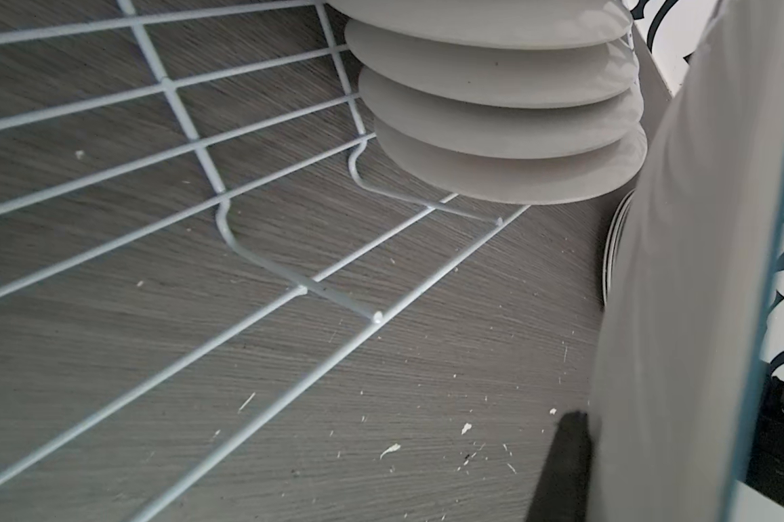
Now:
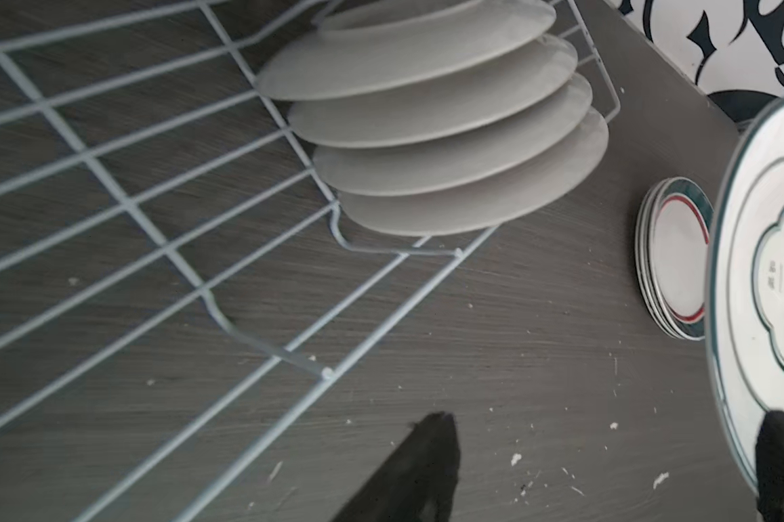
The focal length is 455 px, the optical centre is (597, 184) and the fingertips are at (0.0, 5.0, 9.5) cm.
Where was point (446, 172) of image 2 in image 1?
[495, 142]
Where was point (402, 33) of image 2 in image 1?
out of view
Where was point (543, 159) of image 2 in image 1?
[585, 157]
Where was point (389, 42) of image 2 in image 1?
out of view
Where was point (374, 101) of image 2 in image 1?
[441, 51]
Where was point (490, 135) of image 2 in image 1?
[544, 119]
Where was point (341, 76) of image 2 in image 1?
[414, 15]
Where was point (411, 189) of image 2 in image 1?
[458, 147]
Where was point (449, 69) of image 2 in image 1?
[524, 44]
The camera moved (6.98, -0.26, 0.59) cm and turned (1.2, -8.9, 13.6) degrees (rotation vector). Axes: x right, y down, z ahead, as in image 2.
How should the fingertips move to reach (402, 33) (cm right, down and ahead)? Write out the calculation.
In image 1: out of view, so can't triangulate
Estimated depth ~ 23.6 cm
Right of the camera ~ -10.1 cm
Down from the camera ~ -7.4 cm
From the fingertips = (right, down, depth) - fingertips = (-10.1, -7.4, 23.6) - (0.0, 5.0, 9.5) = (-10.1, -12.4, 14.1) cm
Between the fingers? no
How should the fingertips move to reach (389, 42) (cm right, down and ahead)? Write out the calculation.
In image 1: out of view, so can't triangulate
Estimated depth ~ 23.2 cm
Right of the camera ~ -10.6 cm
Down from the camera ~ -6.8 cm
From the fingertips = (right, down, depth) - fingertips = (-10.6, -6.8, 23.2) - (0.0, 5.0, 9.5) = (-10.6, -11.8, 13.7) cm
Between the fingers? no
